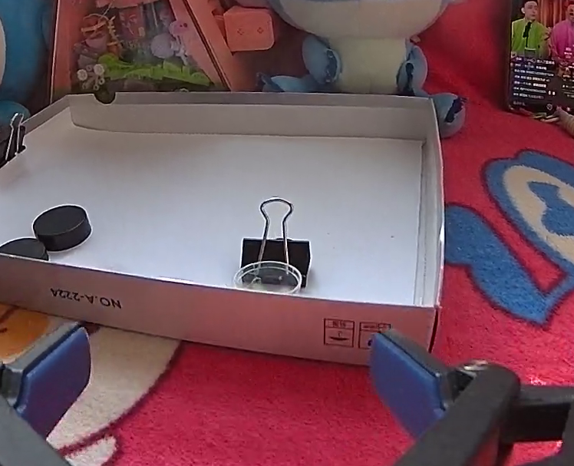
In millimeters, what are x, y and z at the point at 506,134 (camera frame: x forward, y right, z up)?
(415, 171, 73)

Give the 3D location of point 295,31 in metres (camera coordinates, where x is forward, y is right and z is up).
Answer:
(0.435, 0.008, 0.159)

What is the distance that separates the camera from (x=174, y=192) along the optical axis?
36.1 cm

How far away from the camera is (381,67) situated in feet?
1.338

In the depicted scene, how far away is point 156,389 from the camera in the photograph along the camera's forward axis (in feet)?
0.737

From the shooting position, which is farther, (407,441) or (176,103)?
(176,103)

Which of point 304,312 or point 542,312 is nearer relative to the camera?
point 304,312

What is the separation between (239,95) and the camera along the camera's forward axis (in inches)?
16.40

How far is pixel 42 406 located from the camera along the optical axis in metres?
0.100

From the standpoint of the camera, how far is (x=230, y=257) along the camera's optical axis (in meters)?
0.299

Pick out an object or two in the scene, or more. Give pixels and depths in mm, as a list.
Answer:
- shallow white cardboard box (120,302): 240 mm
- black binder clip (275,254): 279 mm

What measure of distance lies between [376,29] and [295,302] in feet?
0.834

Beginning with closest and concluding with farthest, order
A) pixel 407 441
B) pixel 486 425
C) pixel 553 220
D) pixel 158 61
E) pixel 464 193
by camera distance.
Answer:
pixel 486 425
pixel 407 441
pixel 553 220
pixel 464 193
pixel 158 61

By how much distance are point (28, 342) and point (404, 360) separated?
19.5 cm

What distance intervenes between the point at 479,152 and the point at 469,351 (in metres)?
0.197

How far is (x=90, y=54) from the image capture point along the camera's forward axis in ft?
1.487

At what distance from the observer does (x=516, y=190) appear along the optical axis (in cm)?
34.1

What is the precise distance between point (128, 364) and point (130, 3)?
311 mm
